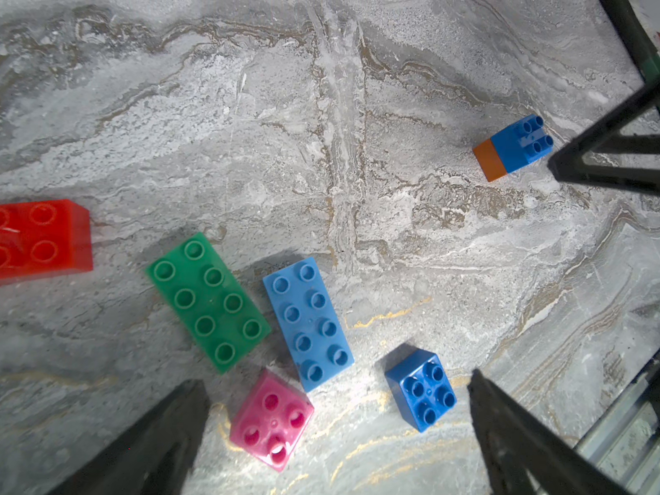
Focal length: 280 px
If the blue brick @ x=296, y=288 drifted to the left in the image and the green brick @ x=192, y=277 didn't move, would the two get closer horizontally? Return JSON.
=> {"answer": "yes"}
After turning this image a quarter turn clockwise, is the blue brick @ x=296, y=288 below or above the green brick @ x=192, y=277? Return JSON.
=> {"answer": "below"}
